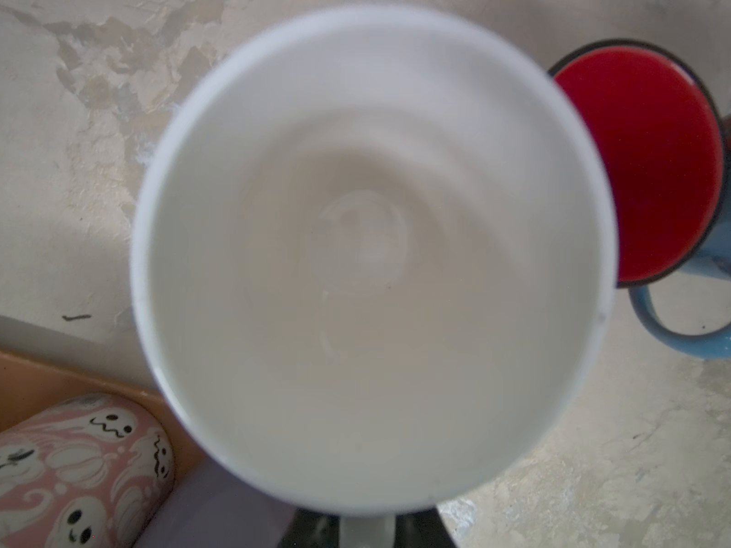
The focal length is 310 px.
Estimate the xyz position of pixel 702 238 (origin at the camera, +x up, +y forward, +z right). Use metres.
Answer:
(0.013, 0.118, 0.129)

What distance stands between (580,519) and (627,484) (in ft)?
0.14

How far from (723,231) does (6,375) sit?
36.7 cm

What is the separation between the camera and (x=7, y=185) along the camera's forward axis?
177mm

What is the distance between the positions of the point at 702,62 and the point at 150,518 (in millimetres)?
434

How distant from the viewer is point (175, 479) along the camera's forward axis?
0.19 m

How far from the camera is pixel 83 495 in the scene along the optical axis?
132 millimetres

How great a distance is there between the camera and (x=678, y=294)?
0.22 meters

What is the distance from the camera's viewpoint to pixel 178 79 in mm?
183

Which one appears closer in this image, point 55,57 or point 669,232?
point 669,232

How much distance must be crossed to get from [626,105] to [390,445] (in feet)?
0.54

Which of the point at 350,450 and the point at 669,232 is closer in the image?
the point at 350,450

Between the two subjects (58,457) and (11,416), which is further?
(11,416)

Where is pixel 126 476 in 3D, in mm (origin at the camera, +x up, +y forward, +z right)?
(-93, 153, -118)

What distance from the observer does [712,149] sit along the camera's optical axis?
0.12 m

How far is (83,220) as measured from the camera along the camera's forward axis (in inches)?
7.12

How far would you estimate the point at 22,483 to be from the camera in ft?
0.39
